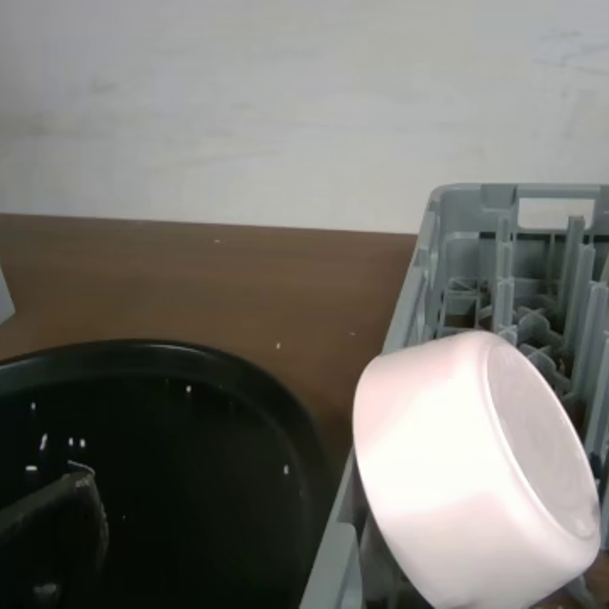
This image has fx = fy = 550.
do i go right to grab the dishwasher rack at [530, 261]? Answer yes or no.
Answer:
yes
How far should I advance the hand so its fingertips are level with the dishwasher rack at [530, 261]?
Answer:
around 384 millimeters
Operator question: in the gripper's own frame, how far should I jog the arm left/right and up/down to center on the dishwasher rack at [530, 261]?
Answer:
145 millimeters right, 96 millimeters down
